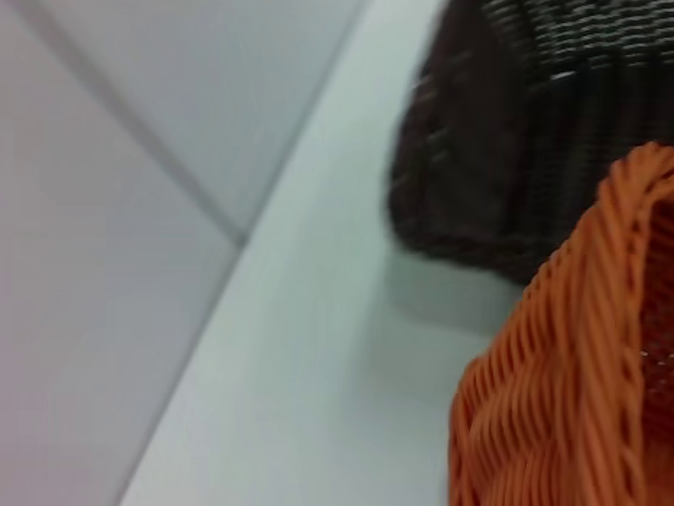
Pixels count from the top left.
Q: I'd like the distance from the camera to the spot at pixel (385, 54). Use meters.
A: 0.618 meters
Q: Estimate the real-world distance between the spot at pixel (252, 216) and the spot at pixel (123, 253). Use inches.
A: 4.3 inches
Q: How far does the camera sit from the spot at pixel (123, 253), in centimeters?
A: 51.0 centimeters
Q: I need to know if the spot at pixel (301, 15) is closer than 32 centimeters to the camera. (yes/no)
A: no
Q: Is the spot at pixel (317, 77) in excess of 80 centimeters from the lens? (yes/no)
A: no
